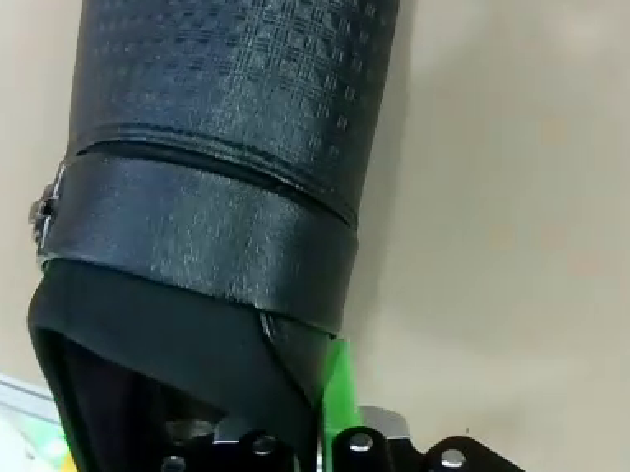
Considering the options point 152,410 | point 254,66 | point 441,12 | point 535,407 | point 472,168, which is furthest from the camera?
point 535,407

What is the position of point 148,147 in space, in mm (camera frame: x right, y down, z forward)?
(-30, -16, 104)

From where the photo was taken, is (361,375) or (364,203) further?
(361,375)

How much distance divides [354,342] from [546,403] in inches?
3.17

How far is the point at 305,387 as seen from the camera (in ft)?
0.359

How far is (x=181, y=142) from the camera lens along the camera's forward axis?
10.3cm

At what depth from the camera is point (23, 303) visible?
250mm

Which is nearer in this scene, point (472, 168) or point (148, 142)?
point (148, 142)

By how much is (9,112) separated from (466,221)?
0.562ft

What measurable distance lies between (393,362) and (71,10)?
17.1cm

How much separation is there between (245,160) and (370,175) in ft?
0.297

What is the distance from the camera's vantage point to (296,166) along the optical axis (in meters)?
0.107

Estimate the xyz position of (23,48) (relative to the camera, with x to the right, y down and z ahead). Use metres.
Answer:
(-0.105, -0.067, 0.191)

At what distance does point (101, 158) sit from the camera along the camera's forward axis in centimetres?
10.7

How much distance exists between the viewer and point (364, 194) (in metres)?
0.192

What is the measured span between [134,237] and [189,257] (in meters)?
0.011

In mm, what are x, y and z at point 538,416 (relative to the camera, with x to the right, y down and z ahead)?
(89, 73, 221)

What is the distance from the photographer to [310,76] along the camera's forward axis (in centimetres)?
10.7

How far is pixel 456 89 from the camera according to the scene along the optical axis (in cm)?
17.0

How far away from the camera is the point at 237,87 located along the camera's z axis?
0.104 m

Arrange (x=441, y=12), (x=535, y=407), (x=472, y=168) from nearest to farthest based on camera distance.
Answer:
(x=441, y=12), (x=472, y=168), (x=535, y=407)

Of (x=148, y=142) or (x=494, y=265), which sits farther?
(x=494, y=265)
